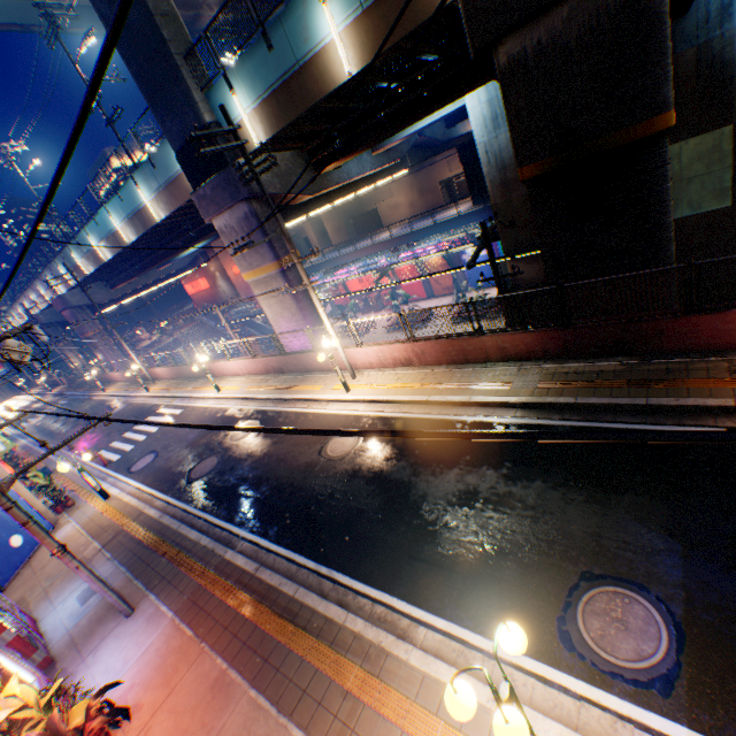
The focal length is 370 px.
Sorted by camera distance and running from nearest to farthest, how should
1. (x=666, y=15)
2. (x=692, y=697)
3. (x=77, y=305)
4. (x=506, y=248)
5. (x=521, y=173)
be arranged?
(x=692, y=697) → (x=666, y=15) → (x=521, y=173) → (x=506, y=248) → (x=77, y=305)

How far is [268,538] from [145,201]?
20.7 metres

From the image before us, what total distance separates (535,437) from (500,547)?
639cm

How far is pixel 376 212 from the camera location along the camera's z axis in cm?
6219

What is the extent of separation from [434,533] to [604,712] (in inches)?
140

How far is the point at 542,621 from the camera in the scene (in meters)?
5.54

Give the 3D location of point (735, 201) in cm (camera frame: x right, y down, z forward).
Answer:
(1481, -670, 1484)

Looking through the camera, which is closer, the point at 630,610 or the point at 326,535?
the point at 630,610

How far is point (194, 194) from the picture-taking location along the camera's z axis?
17.2m

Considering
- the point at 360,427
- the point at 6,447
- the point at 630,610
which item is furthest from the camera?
the point at 6,447

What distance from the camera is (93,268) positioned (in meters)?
29.8

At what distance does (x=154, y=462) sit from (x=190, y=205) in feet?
45.0

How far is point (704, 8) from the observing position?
12633 millimetres

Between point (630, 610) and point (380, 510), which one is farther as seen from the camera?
point (380, 510)

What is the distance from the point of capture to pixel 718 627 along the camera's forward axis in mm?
4730

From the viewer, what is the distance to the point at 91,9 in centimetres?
2414

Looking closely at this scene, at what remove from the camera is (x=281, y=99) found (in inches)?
518

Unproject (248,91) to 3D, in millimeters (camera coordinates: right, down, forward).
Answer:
(-4399, -10222, 13602)

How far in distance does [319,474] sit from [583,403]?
728 centimetres

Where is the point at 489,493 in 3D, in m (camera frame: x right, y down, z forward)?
(2.60, 2.70, 7.88)

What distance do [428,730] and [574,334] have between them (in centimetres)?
903

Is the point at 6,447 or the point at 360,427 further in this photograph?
the point at 6,447

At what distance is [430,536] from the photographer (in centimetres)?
756
